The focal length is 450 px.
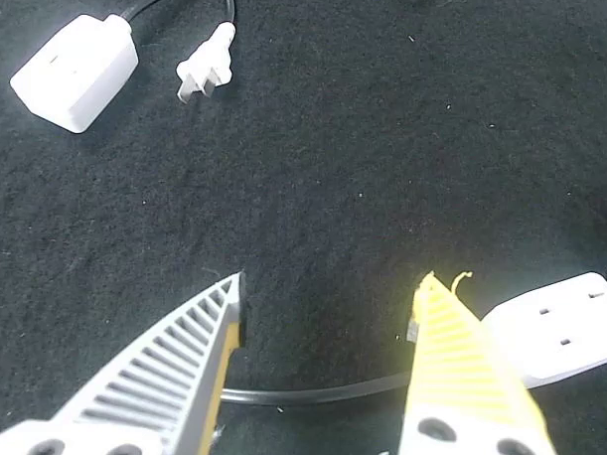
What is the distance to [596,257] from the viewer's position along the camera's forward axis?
198 millimetres

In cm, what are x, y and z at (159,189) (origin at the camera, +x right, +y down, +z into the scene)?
(-6.2, -1.6, 19.2)

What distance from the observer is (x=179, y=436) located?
7.6 centimetres

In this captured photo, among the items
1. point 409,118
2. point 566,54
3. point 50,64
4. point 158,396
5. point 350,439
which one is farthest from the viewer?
point 566,54

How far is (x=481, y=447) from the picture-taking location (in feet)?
0.245

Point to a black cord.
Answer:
(311, 392)

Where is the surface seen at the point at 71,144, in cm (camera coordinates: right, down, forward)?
(-10.2, -3.7, 19.6)

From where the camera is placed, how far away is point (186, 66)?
0.665ft

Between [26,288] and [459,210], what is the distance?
0.590ft

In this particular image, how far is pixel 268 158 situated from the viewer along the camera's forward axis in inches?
8.01

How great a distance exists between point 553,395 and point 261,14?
22.1 centimetres

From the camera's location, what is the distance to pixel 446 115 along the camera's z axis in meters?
0.223

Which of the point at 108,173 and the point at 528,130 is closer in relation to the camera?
the point at 108,173

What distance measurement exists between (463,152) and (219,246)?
0.400ft

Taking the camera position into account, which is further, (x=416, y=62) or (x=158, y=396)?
(x=416, y=62)

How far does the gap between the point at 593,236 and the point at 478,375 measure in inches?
5.67

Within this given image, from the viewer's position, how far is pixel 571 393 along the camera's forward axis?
0.173m

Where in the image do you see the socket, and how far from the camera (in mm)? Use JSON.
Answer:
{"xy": [559, 325], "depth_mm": 164}

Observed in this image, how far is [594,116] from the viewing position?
0.758 ft
